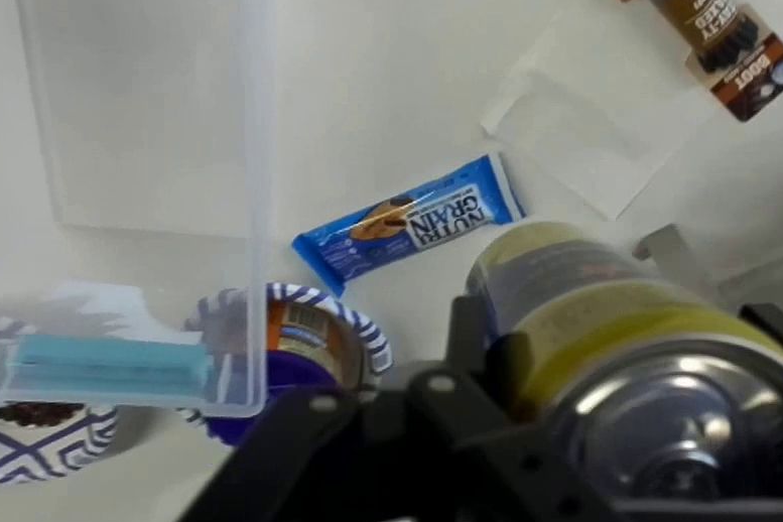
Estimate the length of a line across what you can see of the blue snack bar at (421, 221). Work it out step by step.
Real size ≈ 13.9 cm
Edges: (311, 269), (510, 183)
Size in the image = √((510 - 311)² + (269 - 183)²) = 217 px
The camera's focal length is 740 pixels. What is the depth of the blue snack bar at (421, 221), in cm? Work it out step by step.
Distance = focal length × real size / size in the image = 740 × 13.9 / 217 = 47.4 cm
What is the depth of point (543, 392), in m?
0.120
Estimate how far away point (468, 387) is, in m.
0.121
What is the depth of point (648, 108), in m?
0.452
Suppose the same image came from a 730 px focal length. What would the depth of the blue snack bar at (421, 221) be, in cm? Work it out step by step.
Distance = focal length × real size / size in the image = 730 × 13.9 / 217 = 46.8 cm
